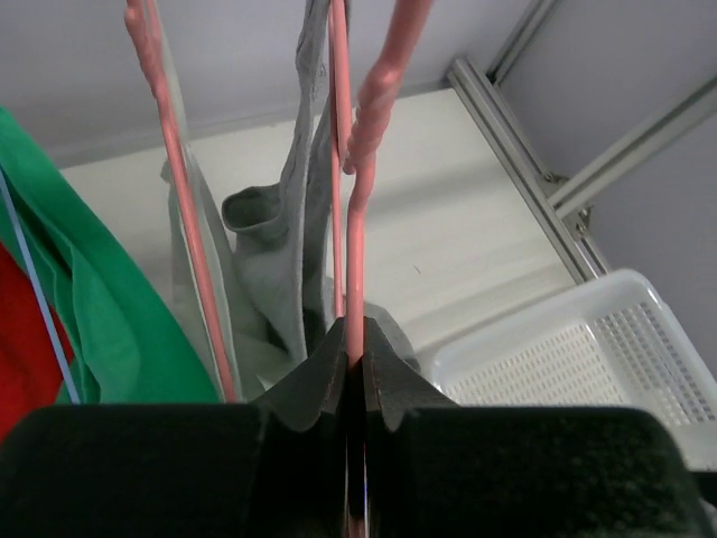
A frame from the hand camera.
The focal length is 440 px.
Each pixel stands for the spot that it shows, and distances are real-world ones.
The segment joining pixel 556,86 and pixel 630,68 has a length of 131 millimeters.
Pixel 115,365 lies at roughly 298 millimeters from the camera.
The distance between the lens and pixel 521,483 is 30 millimeters.
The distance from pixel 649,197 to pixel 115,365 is 695 millimeters.
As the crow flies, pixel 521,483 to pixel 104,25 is 584 millimeters.
